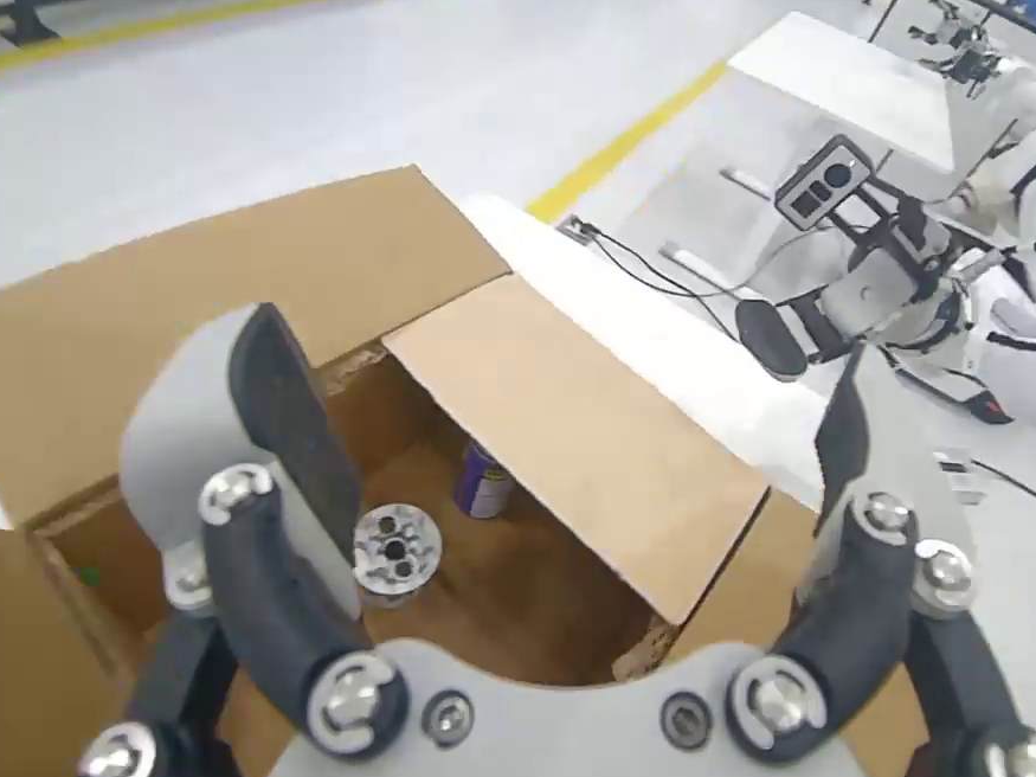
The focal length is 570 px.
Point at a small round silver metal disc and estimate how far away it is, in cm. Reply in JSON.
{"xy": [398, 547], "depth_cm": 39.7}
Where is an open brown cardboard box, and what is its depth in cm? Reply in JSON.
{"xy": [153, 263], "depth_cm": 31.5}
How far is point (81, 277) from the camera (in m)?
0.293
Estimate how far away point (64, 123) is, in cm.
154.5
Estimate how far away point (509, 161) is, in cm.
205.8
